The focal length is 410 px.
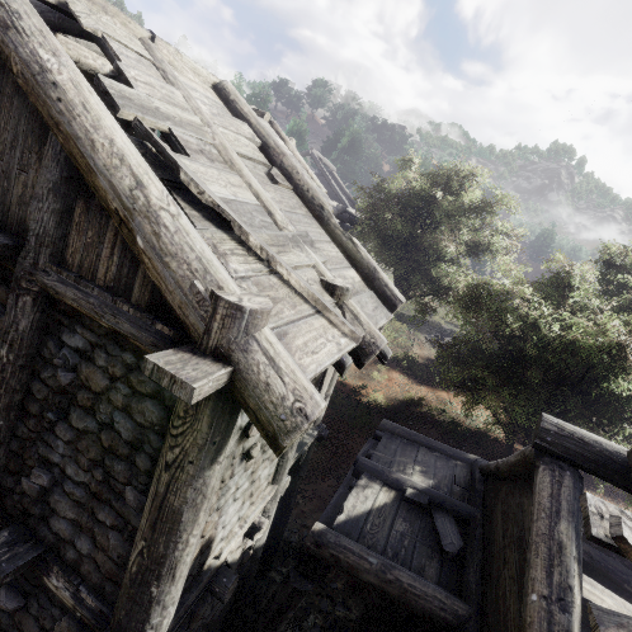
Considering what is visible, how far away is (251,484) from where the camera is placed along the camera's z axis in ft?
18.0

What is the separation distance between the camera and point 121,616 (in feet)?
12.9

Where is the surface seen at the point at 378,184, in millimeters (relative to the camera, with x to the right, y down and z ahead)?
(3062, -6468, 19368)

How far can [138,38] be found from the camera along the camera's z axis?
6.29m

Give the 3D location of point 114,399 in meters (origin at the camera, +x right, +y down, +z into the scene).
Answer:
(-1.96, 0.79, 4.03)

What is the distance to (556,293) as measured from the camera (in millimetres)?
11810

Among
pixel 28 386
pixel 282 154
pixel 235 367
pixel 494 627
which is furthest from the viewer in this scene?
pixel 282 154

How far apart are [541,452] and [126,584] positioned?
4.65 metres

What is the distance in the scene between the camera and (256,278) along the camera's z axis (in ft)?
14.2

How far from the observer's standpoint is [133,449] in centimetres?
401

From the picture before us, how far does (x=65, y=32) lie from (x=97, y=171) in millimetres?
5876

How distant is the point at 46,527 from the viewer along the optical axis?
4.51 metres

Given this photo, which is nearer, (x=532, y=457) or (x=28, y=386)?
(x=28, y=386)

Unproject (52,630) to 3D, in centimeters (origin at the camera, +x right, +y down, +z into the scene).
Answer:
(-280, 331, 458)

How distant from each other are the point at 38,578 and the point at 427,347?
20167mm

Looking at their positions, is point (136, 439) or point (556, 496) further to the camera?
point (556, 496)

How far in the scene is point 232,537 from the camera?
17.6 ft

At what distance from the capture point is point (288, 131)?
37.8m

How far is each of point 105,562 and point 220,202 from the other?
3.88m

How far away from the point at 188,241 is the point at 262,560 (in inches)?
343

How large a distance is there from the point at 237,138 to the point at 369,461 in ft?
22.0

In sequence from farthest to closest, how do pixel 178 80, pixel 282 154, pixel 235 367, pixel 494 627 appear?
1. pixel 282 154
2. pixel 178 80
3. pixel 494 627
4. pixel 235 367
